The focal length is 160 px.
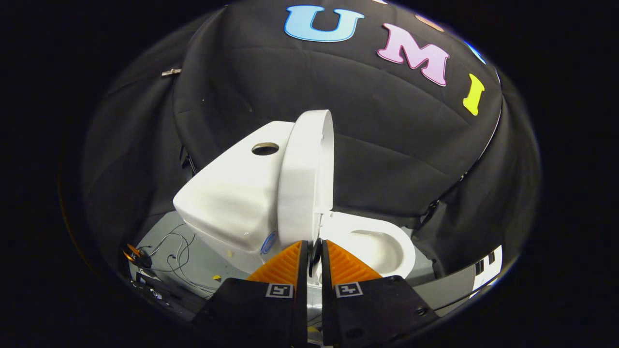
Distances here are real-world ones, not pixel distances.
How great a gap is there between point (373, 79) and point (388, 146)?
373 mm

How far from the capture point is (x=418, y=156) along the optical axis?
71.5 centimetres

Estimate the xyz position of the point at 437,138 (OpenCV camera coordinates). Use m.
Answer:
(0.651, -0.251, 0.621)

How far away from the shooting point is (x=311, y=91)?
1.796 feet

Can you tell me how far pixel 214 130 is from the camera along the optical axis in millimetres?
684

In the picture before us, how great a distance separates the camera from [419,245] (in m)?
0.95

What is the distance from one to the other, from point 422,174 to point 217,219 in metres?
1.00

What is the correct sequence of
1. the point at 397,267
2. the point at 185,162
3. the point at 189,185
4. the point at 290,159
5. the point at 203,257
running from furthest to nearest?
the point at 185,162 > the point at 203,257 > the point at 397,267 > the point at 189,185 > the point at 290,159

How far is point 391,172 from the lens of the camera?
805 millimetres

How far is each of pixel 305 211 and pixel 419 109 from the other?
75.3 centimetres

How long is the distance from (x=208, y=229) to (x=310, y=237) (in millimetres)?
122

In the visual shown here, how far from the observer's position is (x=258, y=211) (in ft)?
0.56

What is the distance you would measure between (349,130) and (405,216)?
0.91m

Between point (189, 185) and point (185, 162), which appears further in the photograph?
point (185, 162)

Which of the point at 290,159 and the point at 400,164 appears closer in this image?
the point at 290,159

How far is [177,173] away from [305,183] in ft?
3.65

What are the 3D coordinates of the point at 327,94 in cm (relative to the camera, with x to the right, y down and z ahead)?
(5.5, -39.9, 55.6)

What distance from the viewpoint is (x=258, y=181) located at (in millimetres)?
208

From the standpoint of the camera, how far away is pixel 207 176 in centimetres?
20.2

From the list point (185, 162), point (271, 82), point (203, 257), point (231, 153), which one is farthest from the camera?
point (185, 162)

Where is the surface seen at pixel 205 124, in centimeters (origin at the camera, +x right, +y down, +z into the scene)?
(-59.2, -34.7, 66.2)

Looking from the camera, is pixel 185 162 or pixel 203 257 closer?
pixel 203 257

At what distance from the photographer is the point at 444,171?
756mm
